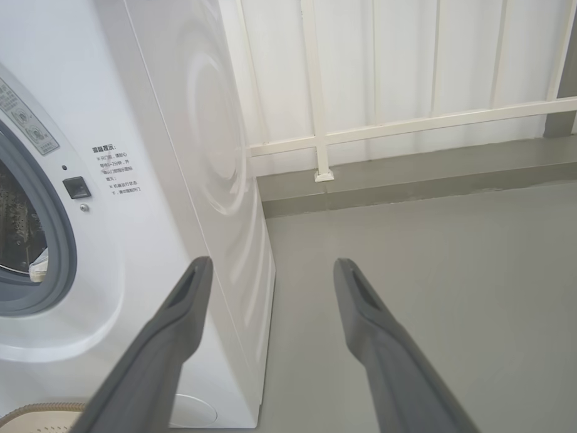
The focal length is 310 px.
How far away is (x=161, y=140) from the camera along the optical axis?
0.29 metres

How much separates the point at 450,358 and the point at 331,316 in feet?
0.82

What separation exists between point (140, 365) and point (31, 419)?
2.034 ft

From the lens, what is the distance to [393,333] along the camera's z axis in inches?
3.09

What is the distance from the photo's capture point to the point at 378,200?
1161 millimetres

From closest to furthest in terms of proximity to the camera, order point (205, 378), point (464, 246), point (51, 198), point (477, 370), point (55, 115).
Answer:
point (55, 115) < point (51, 198) < point (205, 378) < point (477, 370) < point (464, 246)

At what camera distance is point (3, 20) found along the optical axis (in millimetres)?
218

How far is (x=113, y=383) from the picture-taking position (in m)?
0.06

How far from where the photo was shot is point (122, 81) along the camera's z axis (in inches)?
9.65

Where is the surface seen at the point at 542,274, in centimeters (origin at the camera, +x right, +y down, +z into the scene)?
(59.3, 13.7, 74.3)

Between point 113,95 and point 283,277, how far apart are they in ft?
2.29

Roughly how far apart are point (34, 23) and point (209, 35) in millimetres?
326

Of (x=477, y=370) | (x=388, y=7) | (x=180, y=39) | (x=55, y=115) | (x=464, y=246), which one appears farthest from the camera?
(x=388, y=7)

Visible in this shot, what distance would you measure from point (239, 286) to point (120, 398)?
0.44 m

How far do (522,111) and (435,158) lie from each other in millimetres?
311

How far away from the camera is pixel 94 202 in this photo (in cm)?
30.9

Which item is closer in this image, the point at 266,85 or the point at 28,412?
the point at 28,412

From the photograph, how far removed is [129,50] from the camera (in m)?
0.26

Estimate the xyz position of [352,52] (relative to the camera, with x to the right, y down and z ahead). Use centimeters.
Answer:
(21.7, -56.9, 113.3)

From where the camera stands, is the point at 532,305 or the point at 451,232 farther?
the point at 451,232

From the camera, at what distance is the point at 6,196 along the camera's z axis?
2.093ft

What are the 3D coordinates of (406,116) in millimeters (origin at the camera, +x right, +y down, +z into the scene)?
(436, -373, 1223)

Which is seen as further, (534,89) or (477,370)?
(534,89)
